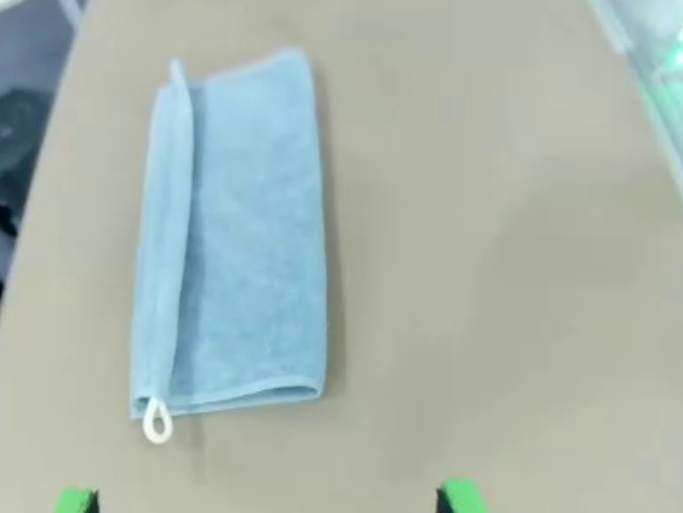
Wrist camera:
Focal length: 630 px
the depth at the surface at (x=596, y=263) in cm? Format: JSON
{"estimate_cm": 46}
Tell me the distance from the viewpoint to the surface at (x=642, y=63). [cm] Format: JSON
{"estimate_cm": 75}
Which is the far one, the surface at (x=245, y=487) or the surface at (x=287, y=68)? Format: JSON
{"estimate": "surface at (x=287, y=68)"}
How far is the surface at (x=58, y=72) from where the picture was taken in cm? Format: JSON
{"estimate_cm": 210}
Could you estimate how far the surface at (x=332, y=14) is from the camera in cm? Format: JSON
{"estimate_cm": 65}
